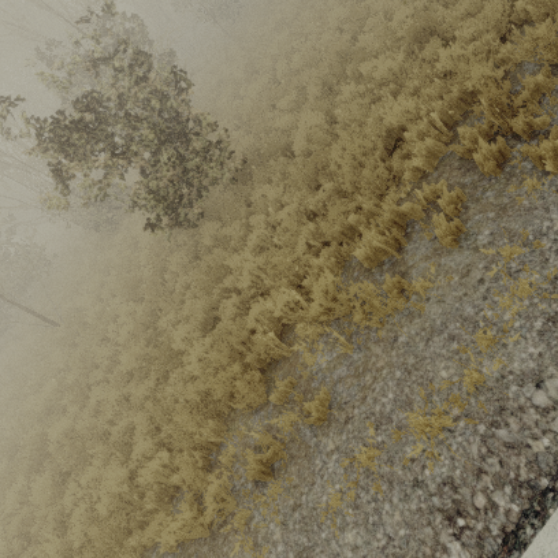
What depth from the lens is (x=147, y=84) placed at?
337 inches

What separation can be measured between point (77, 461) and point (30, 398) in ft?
14.8

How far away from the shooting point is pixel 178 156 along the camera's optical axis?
9606mm

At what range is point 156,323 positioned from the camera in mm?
9596

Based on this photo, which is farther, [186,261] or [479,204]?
[186,261]

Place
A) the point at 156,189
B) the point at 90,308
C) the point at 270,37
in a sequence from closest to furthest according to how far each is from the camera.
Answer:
the point at 156,189 < the point at 90,308 < the point at 270,37

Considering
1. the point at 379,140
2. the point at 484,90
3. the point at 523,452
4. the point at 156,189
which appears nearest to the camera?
the point at 523,452

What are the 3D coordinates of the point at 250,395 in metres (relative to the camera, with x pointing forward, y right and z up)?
(5.70, -0.35, -1.41)

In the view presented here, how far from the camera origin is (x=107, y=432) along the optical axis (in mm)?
8920

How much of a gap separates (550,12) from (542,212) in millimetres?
3294

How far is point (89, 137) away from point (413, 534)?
289 inches

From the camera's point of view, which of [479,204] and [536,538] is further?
[479,204]

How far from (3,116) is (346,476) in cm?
809

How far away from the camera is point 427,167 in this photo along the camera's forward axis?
577cm

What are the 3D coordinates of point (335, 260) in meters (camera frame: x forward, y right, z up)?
(6.24, 0.81, 0.30)

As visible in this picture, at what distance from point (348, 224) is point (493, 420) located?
11.3 ft

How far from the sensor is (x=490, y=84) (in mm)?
4898

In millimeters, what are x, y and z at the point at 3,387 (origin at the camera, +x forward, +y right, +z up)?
(16065, -9642, -3654)

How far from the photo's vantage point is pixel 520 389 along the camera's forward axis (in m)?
3.70

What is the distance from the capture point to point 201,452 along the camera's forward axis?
20.8 feet

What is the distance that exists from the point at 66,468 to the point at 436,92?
31.8 ft

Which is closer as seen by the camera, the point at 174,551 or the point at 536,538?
the point at 536,538

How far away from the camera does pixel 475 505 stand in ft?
11.7
